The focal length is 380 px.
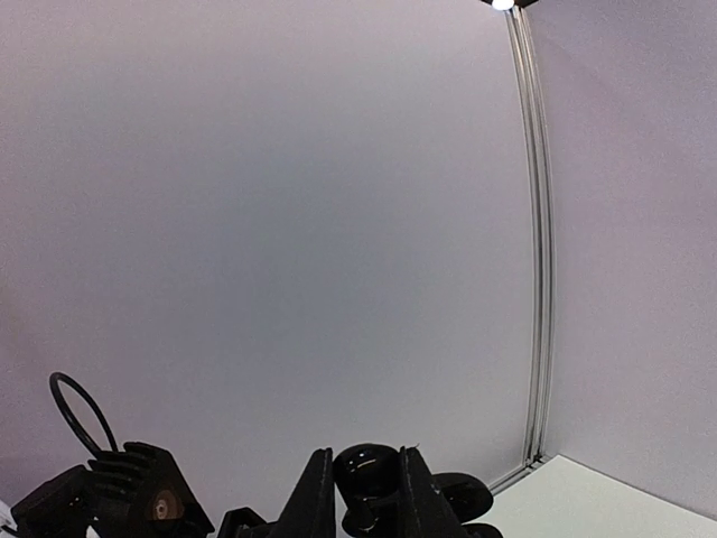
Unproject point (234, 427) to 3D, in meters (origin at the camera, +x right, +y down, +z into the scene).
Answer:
(-0.162, 0.206, 0.446)

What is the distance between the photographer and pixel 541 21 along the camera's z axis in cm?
56.8

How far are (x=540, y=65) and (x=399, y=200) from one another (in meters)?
0.415

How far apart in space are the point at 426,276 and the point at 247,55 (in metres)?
0.396

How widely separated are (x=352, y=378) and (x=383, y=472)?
43.6 cm

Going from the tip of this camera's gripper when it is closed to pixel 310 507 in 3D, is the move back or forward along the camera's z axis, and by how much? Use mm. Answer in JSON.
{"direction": "back", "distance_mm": 28}

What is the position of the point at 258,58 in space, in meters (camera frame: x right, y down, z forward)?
(-0.130, -0.266, 0.427)

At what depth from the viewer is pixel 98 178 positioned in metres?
0.356

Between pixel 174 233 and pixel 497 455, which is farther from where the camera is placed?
pixel 497 455

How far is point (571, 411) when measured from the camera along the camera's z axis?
2.095ft

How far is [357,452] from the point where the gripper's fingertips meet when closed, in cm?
0.4

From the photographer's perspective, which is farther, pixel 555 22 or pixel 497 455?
pixel 497 455

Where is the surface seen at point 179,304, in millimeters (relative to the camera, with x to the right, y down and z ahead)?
(-210, 42, 410)

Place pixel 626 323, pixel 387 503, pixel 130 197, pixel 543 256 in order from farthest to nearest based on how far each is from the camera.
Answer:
pixel 543 256 > pixel 626 323 > pixel 130 197 > pixel 387 503

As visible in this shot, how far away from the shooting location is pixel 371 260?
0.517 metres

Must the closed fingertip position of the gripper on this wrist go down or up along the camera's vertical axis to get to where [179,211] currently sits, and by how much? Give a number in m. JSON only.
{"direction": "up", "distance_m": 0.118}

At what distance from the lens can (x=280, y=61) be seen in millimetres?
439

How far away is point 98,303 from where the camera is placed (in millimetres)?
366

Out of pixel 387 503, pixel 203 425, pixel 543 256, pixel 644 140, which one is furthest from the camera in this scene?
pixel 543 256

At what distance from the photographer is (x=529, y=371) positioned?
691 millimetres

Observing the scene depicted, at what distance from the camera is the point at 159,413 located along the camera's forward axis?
402 mm

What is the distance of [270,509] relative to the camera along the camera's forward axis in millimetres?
472

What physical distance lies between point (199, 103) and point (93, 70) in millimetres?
147

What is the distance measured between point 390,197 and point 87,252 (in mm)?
396

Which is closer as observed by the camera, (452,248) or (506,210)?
(452,248)

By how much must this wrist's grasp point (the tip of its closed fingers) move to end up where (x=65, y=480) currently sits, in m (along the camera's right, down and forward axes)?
(-0.161, 0.062, 0.048)

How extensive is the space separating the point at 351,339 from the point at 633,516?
0.573 m
